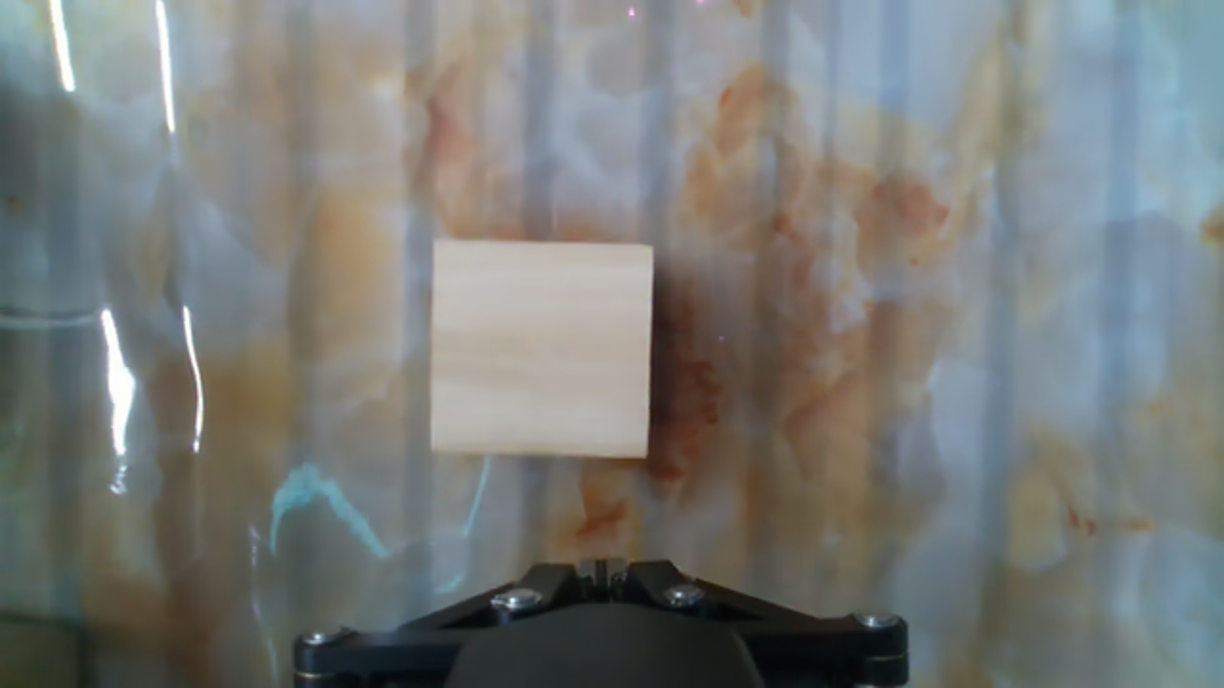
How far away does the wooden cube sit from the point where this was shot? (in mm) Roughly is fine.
236

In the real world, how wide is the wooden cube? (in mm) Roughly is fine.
59

